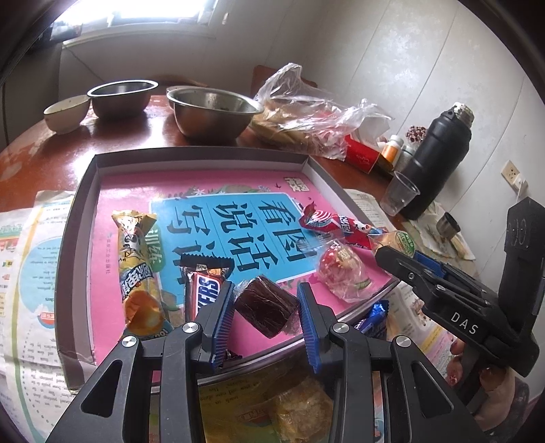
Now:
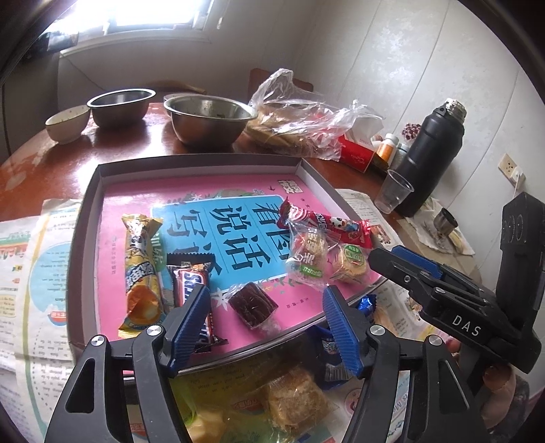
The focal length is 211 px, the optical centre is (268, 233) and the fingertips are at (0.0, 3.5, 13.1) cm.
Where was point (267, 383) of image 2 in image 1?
[276, 395]
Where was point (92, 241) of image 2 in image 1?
[86, 237]
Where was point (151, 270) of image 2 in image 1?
[148, 272]
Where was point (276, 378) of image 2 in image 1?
[286, 389]
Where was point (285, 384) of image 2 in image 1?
[296, 396]
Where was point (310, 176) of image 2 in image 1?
[317, 174]
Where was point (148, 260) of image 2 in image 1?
[144, 261]
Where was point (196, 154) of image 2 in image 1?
[199, 147]
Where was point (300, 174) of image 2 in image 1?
[307, 172]
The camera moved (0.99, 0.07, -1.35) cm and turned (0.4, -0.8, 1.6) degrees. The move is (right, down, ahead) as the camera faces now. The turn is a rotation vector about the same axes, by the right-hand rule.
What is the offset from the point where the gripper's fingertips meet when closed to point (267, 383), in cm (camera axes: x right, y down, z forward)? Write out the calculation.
Same point in image 1: (276, 395)
Lens distortion: too large to triangulate
Estimated depth ~ 11.3 cm
Right of the camera ~ -0.1 cm
Down from the camera ~ 9.8 cm
From the fingertips = (right, down, depth) - fingertips = (-0.1, 9.8, 11.3) - (0.0, 3.5, 13.1) = (-0.1, 6.3, -1.8) cm
Between the fingers? no
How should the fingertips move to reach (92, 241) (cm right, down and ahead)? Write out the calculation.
Same point in image 1: (86, 237)
Lens distortion: too large to triangulate
Estimated depth ~ 14.4 cm
Right of the camera ~ -16.2 cm
Down from the camera ~ 0.8 cm
From the fingertips = (right, down, depth) - fingertips = (-16.2, 0.8, 14.4) - (0.0, 3.5, 13.1) = (-16.2, -2.7, 1.3) cm
Between the fingers? no
